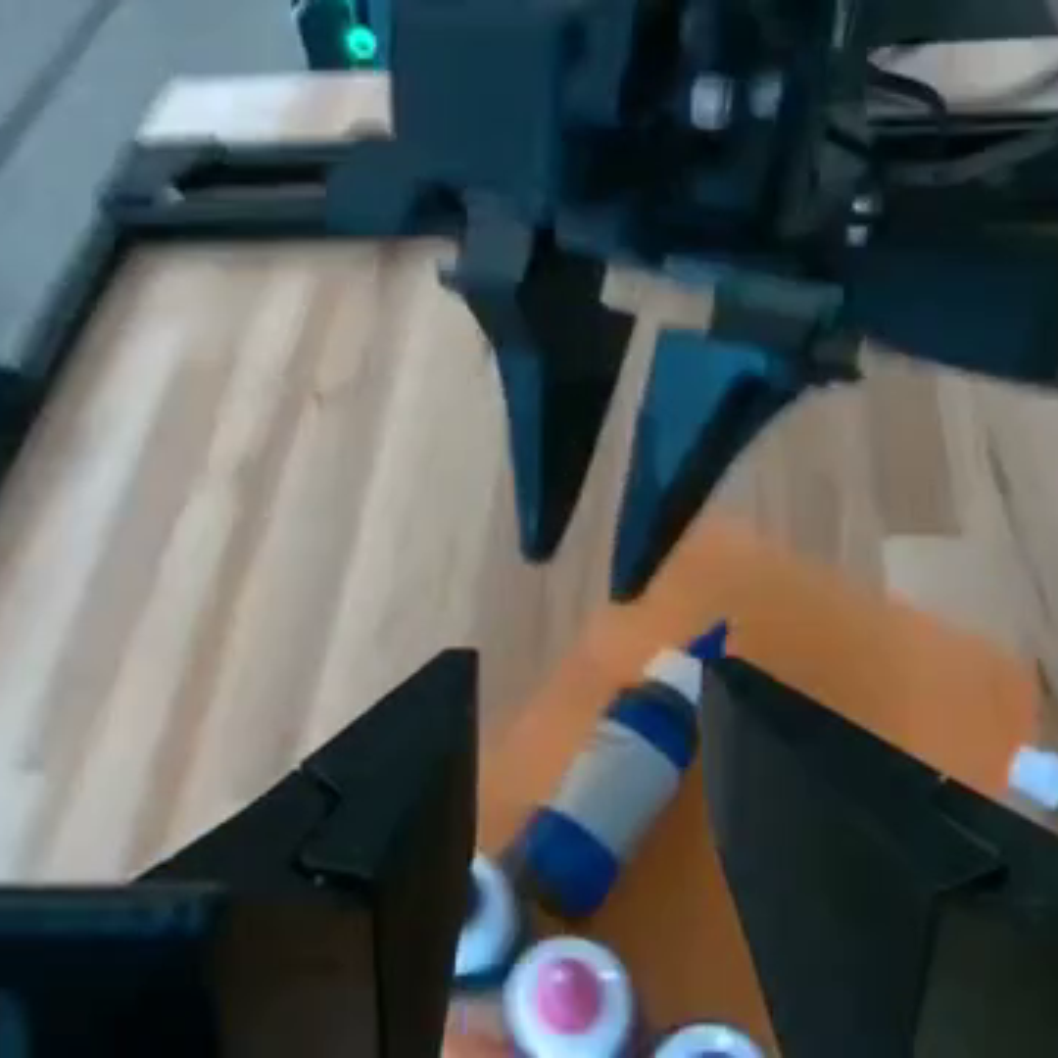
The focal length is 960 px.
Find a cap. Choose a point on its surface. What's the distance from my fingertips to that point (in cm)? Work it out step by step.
Where the fingertips would meet: at (608, 704), depth ≈ 11.0 cm
Cap: at (568, 985), depth ≈ 20.9 cm
Ahead = object depth - fingertip depth = 20.9 - 11.0 = 9.9 cm
Right of the fingertips ≈ 0.1 cm
Down from the fingertips ≈ 8.0 cm
Total distance = sqrt(ahead^2 + right^2 + down^2) = sqrt(9.9^2 + 0.1^2 + 8.0^2) = 12.7 cm
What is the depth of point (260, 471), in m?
0.452
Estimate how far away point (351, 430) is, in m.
0.462
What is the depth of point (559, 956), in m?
0.216
